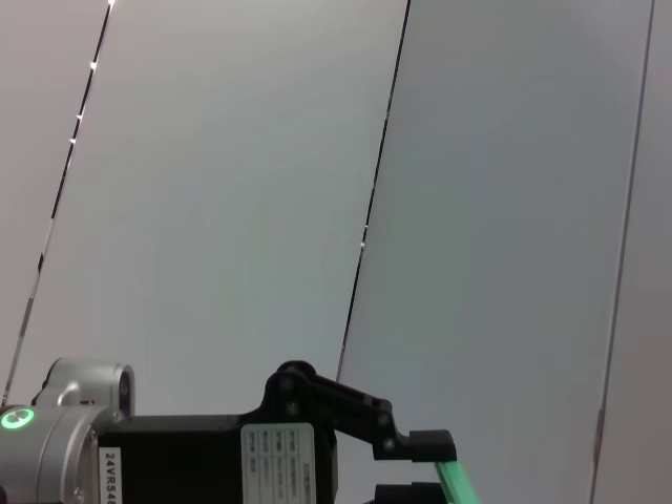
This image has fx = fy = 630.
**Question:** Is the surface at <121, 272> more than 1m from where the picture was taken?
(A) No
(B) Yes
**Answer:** (A) No

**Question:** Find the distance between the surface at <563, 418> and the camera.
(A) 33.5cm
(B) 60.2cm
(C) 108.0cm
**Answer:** (B) 60.2cm

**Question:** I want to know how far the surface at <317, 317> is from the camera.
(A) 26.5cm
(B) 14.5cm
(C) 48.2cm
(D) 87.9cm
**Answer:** (D) 87.9cm

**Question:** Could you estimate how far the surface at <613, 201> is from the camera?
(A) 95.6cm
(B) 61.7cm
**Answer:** (B) 61.7cm

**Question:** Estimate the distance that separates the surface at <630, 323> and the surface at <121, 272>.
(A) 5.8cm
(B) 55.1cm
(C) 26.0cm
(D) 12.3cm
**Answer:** (B) 55.1cm

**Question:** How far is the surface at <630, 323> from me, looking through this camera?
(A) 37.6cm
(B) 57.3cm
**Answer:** (B) 57.3cm

